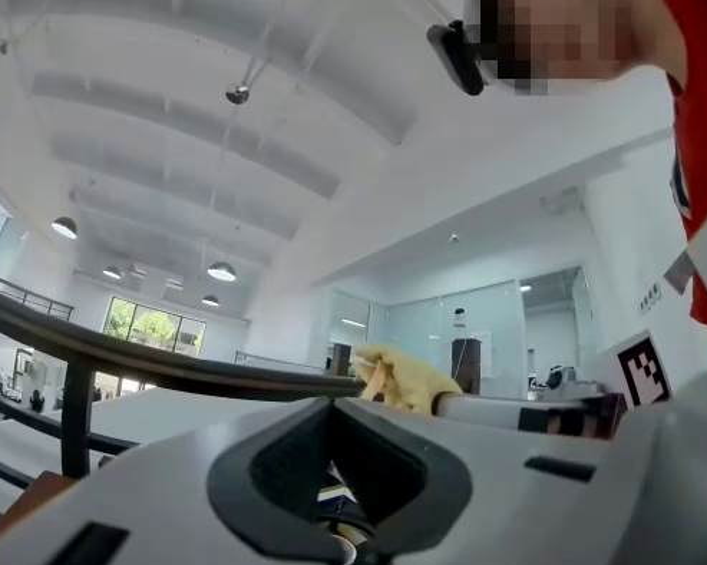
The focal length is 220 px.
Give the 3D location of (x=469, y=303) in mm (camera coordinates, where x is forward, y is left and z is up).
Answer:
(3363, -1906, -323)

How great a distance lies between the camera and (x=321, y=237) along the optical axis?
3.520 m

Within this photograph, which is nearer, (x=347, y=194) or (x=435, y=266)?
(x=347, y=194)

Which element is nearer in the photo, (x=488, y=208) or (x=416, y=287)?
(x=488, y=208)

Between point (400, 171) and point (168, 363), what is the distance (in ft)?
8.747

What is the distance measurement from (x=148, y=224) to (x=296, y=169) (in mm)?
3687

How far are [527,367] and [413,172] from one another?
2.893 m

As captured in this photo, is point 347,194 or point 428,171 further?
point 347,194

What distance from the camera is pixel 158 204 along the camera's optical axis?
330.1 centimetres

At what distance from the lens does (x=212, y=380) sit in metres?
0.387

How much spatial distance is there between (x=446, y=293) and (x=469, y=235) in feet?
3.411

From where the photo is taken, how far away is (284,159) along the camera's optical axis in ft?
10.012

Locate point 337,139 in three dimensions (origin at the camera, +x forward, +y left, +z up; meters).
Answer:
(2.694, 0.180, 1.967)

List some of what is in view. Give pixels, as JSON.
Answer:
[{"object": "yellow cloth", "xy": [403, 376]}]

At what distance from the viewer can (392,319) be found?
4.491 metres

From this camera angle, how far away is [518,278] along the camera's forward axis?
279.3 cm

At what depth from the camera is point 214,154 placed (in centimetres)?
269.0

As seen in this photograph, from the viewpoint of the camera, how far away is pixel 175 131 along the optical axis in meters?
2.153
